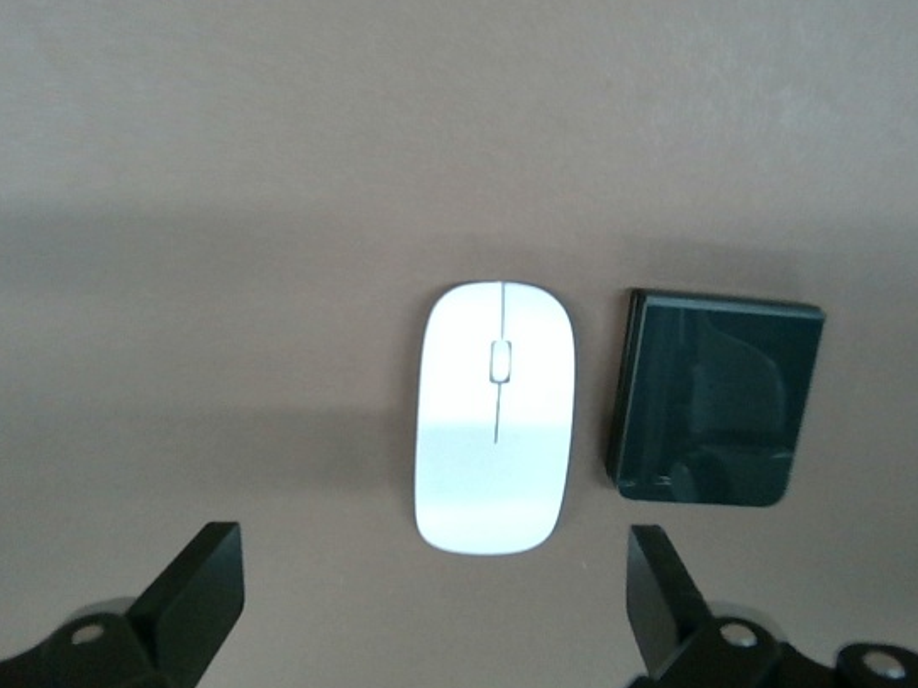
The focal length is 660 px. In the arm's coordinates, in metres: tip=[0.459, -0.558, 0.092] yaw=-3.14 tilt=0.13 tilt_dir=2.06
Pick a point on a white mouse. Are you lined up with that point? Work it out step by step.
White mouse: at (493, 417)
Spot straight below the gripper: (434, 443)
Gap right in the image ≈ 0.021 m
Gap up in the image ≈ 0.009 m
Image right, in the arm's axes = (cos(yaw), sin(yaw)) = (cos(-3.14), sin(-3.14)) = (-1.000, -0.002)
Image up, in the arm's axes = (-sin(yaw), cos(yaw)) = (0.002, -1.000)
Move = gap right × image right + gap up × image up = 0.021 × (-1.000, -0.002) + 0.009 × (0.002, -1.000) = (-0.021, -0.009) m
New position = tip + move = (0.459, -0.558) + (-0.021, -0.009) = (0.438, -0.567) m
Length of the move = √((-0.021)² + (-0.009)²) = 0.023 m
Lined up (within 0.02 m)? 0.023 ≥ 0.02, so no
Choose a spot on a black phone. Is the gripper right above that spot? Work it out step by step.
Black phone: at (720, 399)
Spot straight below the gripper: (434, 443)
Gap right in the image ≈ 0.109 m
Gap up in the image ≈ 0.009 m
Image right, in the arm's axes = (cos(yaw), sin(yaw)) = (cos(-3.14), sin(-3.14)) = (-1.000, -0.002)
Image up, in the arm's axes = (-sin(yaw), cos(yaw)) = (0.002, -1.000)
Move = gap right × image right + gap up × image up = 0.109 × (-1.000, -0.002) + 0.009 × (0.002, -1.000) = (-0.109, -0.009) m
New position = tip + move = (0.459, -0.558) + (-0.109, -0.009) = (0.350, -0.567) m
Length of the move = √((-0.109)² + (-0.009)²) = 0.109 m
Lined up (within 0.02 m)? 0.109 ≥ 0.02, so no
